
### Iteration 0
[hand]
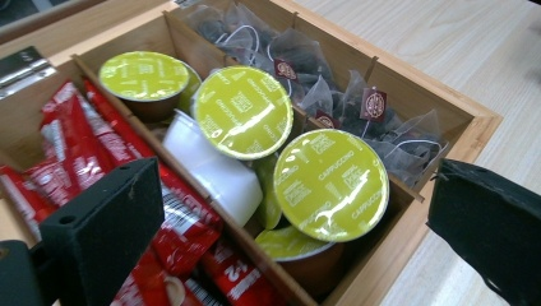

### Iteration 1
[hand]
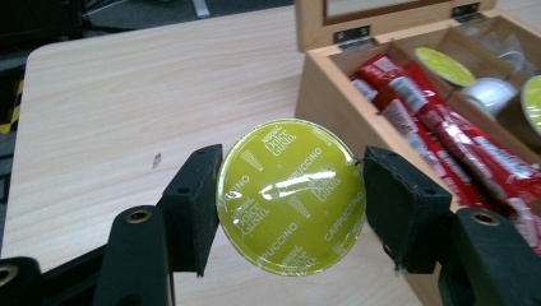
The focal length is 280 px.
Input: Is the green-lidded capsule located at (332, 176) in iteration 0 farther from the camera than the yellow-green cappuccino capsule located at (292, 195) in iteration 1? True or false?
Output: true
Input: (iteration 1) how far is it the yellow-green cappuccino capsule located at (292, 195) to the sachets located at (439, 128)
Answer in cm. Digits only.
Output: 13.4
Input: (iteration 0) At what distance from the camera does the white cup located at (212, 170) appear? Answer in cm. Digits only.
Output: 15.9
